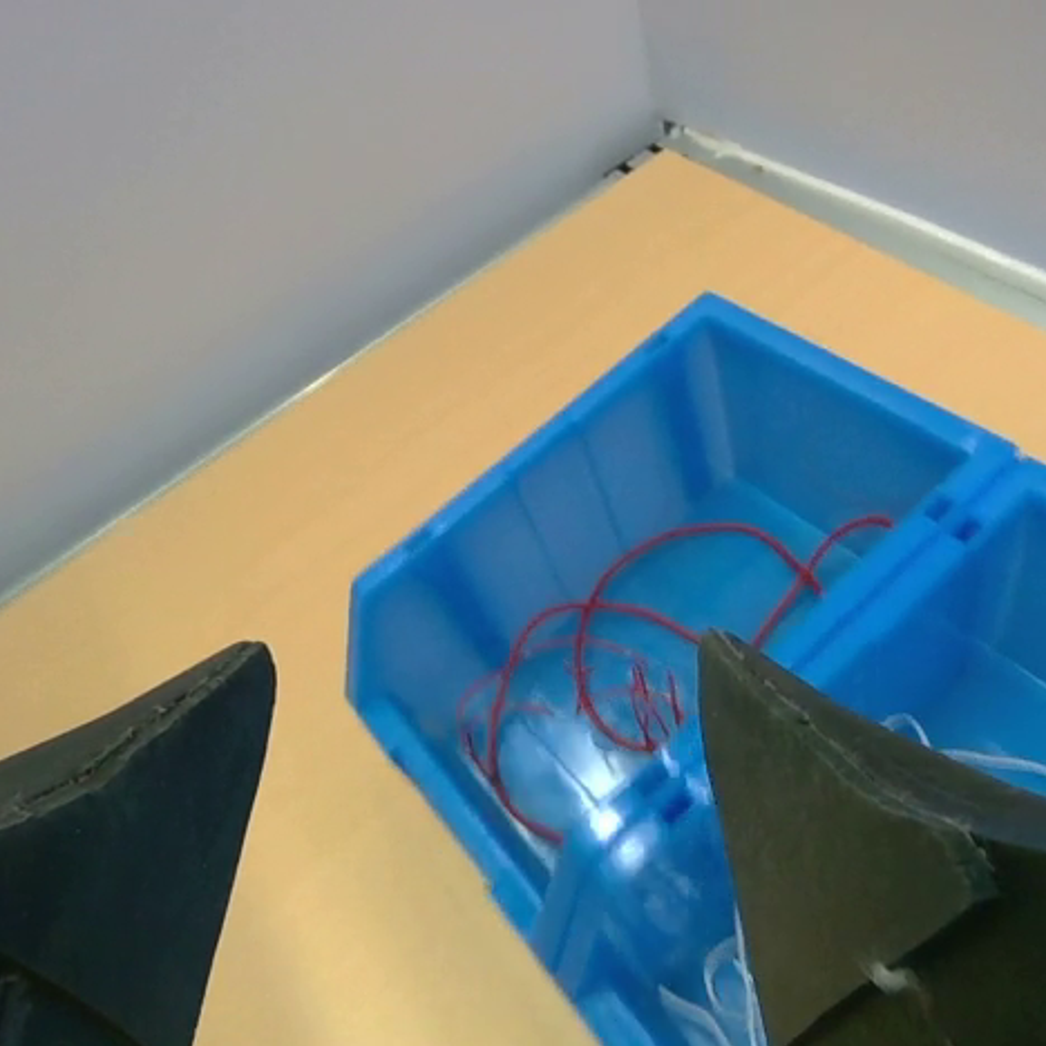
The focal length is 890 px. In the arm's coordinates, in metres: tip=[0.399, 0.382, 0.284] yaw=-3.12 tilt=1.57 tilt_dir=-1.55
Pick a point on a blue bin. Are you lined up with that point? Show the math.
Blue bin: pixel (725, 423)
Where the gripper would land if lowered straight down: (672, 987)
Offset right in the picture ≈ 0.061 m
Offset up in the picture ≈ 0.236 m
Picture right, in the arm's axes = (cos(yaw), sin(yaw)) = (cos(-3.12), sin(-3.12)) = (-1.000, -0.022)
Picture up, in the arm's axes = (-sin(yaw), cos(yaw)) = (0.022, -1.000)
Move = offset right × picture right + offset up × picture up = 0.061 × (-1.000, -0.022) + 0.236 × (0.022, -1.000) = (-0.056, -0.237) m
New position = tip + move = (0.399, 0.382) + (-0.056, -0.237) = (0.343, 0.145) m
Distance to move = √((-0.056)² + (-0.237)²) = 0.244 m
Lined up (within 0.02 m)? 0.244 ≥ 0.02, so no
